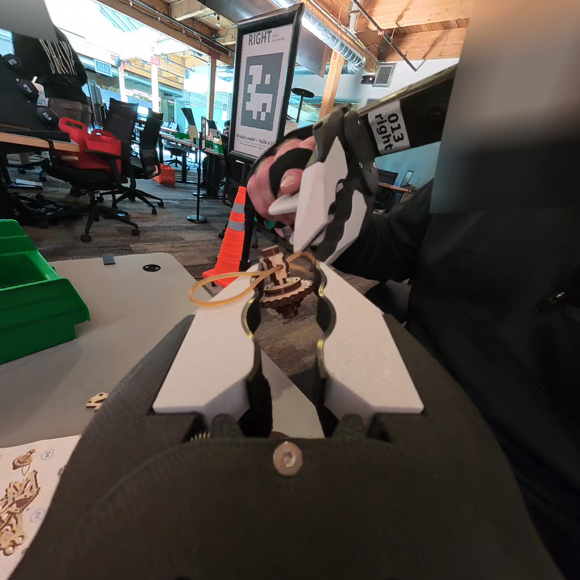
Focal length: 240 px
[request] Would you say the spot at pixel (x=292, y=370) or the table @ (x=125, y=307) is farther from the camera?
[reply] The spot at pixel (x=292, y=370).
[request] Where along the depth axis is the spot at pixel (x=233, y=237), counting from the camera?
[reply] 172.8 cm.
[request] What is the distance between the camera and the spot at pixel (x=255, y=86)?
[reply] 62.7 cm.
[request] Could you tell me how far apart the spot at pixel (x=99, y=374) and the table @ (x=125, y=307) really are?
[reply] 13.9 cm.
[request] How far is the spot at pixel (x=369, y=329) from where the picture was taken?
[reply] 8.6 cm.
